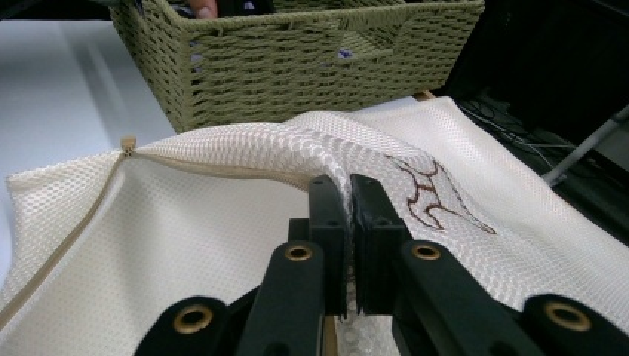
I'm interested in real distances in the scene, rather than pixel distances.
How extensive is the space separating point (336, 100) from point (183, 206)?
194 mm

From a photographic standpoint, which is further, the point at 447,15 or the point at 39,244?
the point at 447,15

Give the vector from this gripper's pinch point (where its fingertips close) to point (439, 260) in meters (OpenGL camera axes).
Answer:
(0.017, -0.010, 0.046)

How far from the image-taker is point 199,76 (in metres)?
0.235

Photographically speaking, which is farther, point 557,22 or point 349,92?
point 557,22

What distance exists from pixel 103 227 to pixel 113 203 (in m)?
0.020

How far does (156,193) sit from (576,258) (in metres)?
0.377

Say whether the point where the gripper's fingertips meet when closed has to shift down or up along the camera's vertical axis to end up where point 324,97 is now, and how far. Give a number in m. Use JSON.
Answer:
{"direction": "up", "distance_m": 0.090}

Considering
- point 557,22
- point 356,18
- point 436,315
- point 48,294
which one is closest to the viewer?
point 436,315

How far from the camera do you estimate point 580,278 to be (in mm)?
288

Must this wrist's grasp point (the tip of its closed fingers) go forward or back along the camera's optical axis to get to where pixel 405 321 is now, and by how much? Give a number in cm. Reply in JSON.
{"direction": "back", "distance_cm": 4.2}

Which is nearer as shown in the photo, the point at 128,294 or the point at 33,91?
the point at 128,294

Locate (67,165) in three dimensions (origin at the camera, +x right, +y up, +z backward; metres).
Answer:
(-0.185, 0.009, -0.239)

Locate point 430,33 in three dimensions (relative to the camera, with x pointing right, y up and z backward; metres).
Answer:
(0.134, 0.166, -0.368)

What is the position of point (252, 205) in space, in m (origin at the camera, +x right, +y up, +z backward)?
(-0.048, -0.022, -0.253)

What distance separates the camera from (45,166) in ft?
0.776

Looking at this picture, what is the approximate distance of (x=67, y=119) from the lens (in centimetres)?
28.5

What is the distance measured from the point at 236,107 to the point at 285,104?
5.1 cm

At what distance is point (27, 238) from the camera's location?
0.210 metres

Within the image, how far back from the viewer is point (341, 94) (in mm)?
347

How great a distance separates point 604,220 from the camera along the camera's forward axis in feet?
4.777

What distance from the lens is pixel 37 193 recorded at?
8.80 inches

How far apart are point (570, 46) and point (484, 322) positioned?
6.668 feet

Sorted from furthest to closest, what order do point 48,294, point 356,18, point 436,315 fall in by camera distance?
point 356,18 → point 48,294 → point 436,315

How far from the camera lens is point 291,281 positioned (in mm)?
61

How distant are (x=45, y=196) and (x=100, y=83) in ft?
0.491

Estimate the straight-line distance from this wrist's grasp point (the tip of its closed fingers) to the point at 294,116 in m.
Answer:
0.226
